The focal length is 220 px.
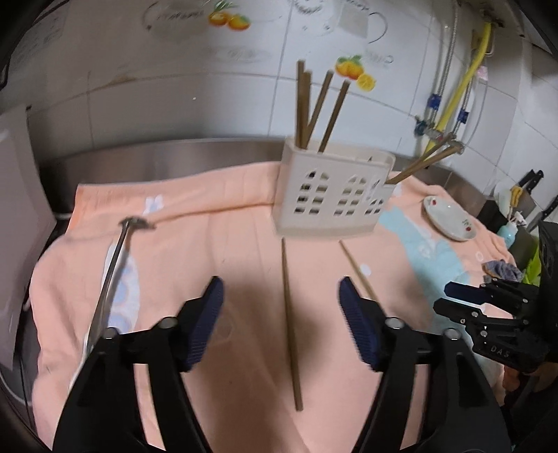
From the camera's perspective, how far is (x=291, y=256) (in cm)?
30.2

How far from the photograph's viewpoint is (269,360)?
7.26 inches

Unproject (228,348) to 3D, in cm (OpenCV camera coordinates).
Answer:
(-5.3, 12.4, 18.6)

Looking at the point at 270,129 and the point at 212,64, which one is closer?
the point at 212,64

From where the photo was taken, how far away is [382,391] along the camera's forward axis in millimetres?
43

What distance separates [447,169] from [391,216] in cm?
35.3

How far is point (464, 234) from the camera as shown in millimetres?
420

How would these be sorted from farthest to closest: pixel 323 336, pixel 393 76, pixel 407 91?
pixel 407 91 → pixel 393 76 → pixel 323 336

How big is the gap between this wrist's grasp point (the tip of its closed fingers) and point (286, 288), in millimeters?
134

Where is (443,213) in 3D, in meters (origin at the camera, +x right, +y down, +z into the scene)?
(0.463, -0.033, 0.487)

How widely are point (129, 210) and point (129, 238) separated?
82mm

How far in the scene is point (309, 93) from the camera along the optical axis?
0.18 metres

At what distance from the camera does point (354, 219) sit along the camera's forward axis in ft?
1.10

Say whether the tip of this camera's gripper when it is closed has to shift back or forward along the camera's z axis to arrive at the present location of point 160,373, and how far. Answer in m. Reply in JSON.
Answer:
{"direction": "back", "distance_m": 0.084}

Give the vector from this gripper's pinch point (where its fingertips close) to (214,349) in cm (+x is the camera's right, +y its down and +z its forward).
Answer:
(-6.7, 9.0, 5.2)

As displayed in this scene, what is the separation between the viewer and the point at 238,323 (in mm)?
211

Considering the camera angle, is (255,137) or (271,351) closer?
(271,351)

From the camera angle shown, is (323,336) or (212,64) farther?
(212,64)

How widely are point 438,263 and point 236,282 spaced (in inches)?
14.93

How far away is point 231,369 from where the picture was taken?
16.9 centimetres

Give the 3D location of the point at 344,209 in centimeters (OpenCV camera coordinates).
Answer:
(9.5, -2.4, 31.4)

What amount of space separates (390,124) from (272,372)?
0.51 meters

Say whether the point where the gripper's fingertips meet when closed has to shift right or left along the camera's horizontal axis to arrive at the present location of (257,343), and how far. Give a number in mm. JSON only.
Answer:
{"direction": "left", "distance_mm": 24}

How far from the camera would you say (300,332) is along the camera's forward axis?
0.705 ft

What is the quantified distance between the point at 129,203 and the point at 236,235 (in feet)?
0.67

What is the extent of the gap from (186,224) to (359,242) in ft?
0.93

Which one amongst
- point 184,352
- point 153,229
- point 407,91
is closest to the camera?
point 184,352
